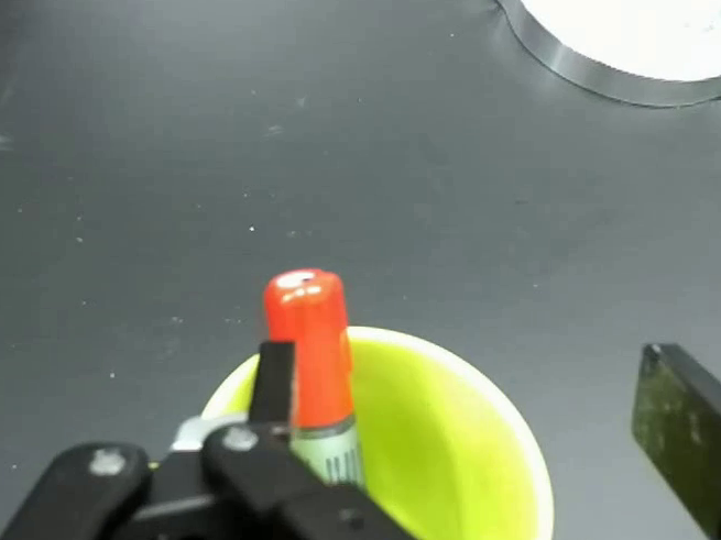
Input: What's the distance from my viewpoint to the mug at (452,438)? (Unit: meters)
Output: Roughly 0.204 meters
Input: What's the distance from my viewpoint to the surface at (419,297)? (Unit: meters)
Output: Roughly 0.351 meters
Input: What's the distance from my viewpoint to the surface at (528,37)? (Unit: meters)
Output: Roughly 0.485 meters
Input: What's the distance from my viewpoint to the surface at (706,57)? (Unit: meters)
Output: Roughly 0.478 meters
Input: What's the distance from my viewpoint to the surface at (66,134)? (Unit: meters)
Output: Roughly 0.376 meters
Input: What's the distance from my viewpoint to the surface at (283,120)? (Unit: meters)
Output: Roughly 0.408 meters
